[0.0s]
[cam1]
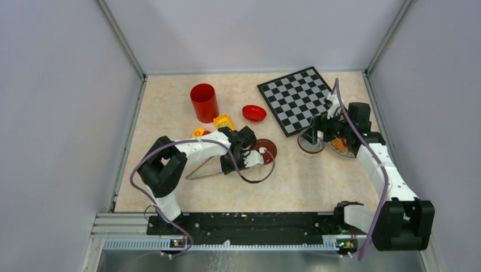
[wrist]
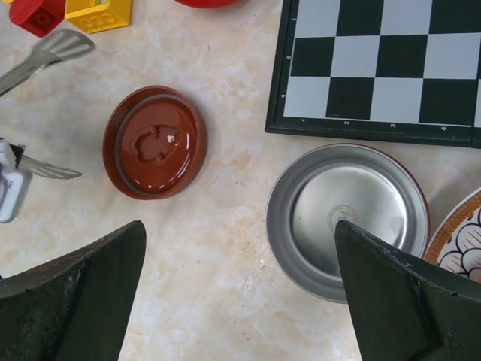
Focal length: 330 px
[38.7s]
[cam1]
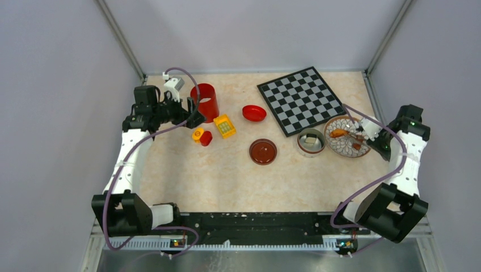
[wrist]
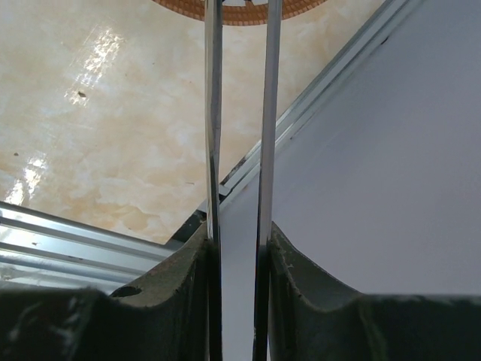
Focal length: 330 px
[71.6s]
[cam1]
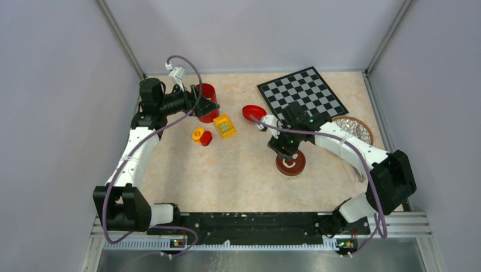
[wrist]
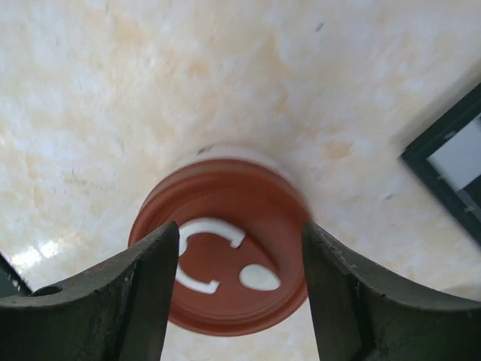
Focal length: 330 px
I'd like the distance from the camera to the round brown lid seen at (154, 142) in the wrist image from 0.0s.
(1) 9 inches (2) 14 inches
(2)
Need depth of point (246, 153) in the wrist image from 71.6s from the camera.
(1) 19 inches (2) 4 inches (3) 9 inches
(3)
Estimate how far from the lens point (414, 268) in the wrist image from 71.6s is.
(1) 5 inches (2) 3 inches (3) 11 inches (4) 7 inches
(3)
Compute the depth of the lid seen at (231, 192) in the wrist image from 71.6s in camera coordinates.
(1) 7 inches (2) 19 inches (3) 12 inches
(1)
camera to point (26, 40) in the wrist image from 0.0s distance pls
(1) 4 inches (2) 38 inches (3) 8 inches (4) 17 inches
(4)
